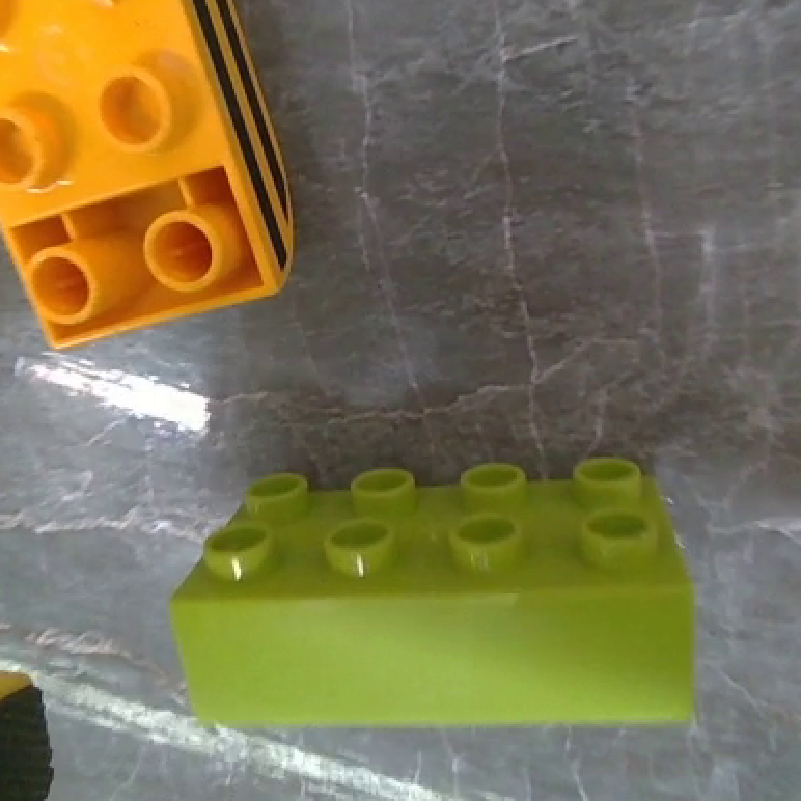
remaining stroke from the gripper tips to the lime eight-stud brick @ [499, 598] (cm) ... 0.7
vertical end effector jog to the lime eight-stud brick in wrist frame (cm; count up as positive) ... 1.1
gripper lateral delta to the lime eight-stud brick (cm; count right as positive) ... 0.6
